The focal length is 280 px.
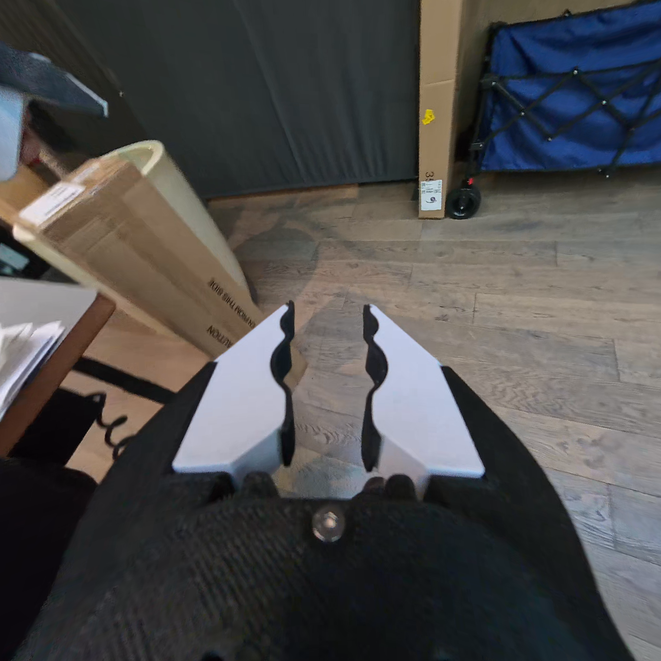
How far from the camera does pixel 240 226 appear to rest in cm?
209.0

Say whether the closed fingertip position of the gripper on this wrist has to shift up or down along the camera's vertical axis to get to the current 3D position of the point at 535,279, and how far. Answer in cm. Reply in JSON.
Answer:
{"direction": "up", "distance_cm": 20.4}

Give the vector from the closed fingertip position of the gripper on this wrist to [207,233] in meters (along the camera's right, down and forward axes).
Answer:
(-0.497, -0.378, 0.970)

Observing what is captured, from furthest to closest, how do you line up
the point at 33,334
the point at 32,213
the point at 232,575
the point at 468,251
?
1. the point at 468,251
2. the point at 32,213
3. the point at 33,334
4. the point at 232,575

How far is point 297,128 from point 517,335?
164.1cm

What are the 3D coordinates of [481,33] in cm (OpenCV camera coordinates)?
(70.9, -139.7, 130.3)

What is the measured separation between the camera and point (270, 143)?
178.4 cm

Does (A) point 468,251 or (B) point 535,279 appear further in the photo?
(A) point 468,251

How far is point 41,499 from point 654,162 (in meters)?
1.92

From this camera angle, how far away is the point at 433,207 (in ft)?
4.87

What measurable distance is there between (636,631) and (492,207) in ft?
5.25

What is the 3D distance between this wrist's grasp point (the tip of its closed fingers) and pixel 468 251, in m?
1.45

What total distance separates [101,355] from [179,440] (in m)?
2.19

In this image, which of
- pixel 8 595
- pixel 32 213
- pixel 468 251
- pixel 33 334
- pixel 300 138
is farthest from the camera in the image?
pixel 300 138

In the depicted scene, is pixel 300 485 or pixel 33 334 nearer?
pixel 33 334

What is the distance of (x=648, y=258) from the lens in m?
1.10

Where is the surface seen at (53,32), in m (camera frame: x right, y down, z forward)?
(-1.561, -1.675, 1.561)

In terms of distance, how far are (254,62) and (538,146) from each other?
4.692 ft

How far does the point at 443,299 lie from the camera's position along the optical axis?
4.178ft

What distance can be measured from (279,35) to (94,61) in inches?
48.06

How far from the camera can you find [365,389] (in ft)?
3.81

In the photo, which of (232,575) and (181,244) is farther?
(181,244)

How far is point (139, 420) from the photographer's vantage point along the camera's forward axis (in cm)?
141.8

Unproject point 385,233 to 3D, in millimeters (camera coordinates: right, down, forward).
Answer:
(320, -561, 1605)

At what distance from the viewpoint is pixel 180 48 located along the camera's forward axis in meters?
1.46

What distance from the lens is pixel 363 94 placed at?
142.6 centimetres

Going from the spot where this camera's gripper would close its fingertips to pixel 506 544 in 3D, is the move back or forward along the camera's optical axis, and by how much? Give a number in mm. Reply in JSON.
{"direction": "back", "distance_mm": 103}
